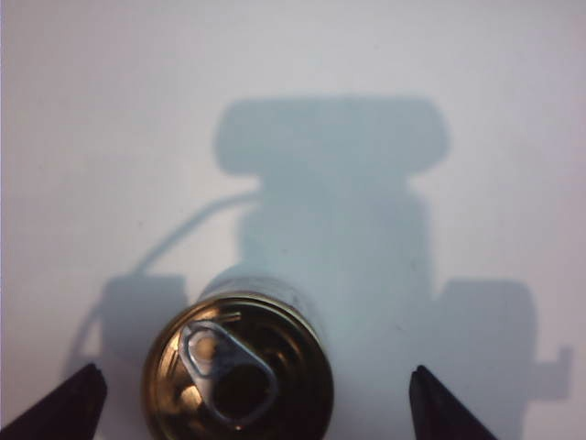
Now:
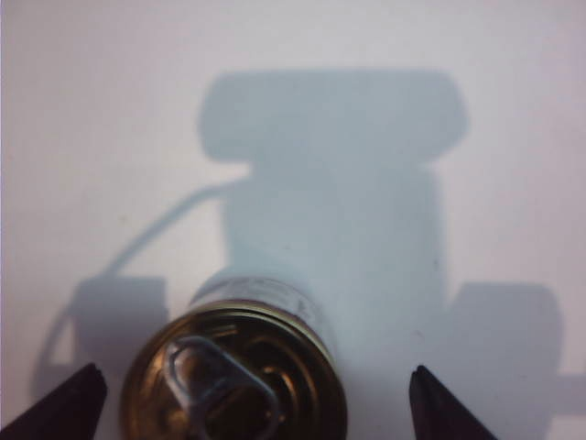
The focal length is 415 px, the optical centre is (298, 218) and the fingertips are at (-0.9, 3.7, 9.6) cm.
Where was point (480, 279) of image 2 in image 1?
[462, 277]
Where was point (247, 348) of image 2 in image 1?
[250, 333]
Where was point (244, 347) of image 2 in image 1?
[248, 332]
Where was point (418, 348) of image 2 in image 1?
[402, 341]
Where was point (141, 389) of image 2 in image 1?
[159, 367]
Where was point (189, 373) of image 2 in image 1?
[201, 353]
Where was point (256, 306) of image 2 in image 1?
[258, 296]
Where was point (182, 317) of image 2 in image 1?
[195, 305]
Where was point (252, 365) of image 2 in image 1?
[253, 347]
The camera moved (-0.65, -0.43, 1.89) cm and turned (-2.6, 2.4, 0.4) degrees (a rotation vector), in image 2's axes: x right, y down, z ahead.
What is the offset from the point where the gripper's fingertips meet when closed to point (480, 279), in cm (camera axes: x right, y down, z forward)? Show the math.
In image 1: (462, 277)
Lens distortion: small
Without the rotation = (462, 277) rotated by (2.6, -2.4, -0.4) degrees = (442, 256)
Parallax in x = 442 − 480 = -38 px
Pixels from centre = 442 − 298 = 144 px
Depth = (focal length × move right − pixels from centre × move ahead) ÷ parallax = (415 × (-0.65) − 144 × 1.89) ÷ (-38) = (-269.75 − 272.16) ÷ (-38) = -541.91 ÷ (-38) = 14.3 cm
Right of the camera = (x − centre x) × depth ÷ focal length = (480 − 298) × 14.3 ÷ 415 = 6.3 cm
Down from the camera = (y − centre y) × depth ÷ focal length = (279 − 218) × 14.3 ÷ 415 = 2.1 cm
Offset = (right, down, depth) − fingertips = (6.3, 2.1, 14.3) − (-0.9, 3.7, 9.6) = (7.2, -1.6, 4.7) cm
Between the fingers? no
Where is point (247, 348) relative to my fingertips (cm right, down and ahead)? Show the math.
In image 1: (250, 333)
Lens distortion: small
Without the rotation = (250, 333) rotated by (2.6, -2.4, -0.4) degrees = (234, 314)
Parallax in y = 314 − 348 = -34 px
Pixels from centre = 314 − 218 = 96 px
Depth = (focal length × move down − pixels from centre × move ahead) ÷ parallax = (415 × (-0.43) − 96 × 1.89) ÷ (-34) = (-178.45 − 181.44) ÷ (-34) = -359.89 ÷ (-34) = 10.6 cm
Right of the camera = (x − centre x) × depth ÷ focal length = (247 − 298) × 10.6 ÷ 415 = -1.3 cm
Down from the camera = (y − centre y) × depth ÷ focal length = (348 − 218) × 10.6 ÷ 415 = 3.3 cm
Offset = (right, down, depth) − fingertips = (-1.3, 3.3, 10.6) − (-0.9, 3.7, 9.6) = (-0.4, -0.4, 1.0) cm
Between the fingers? maybe
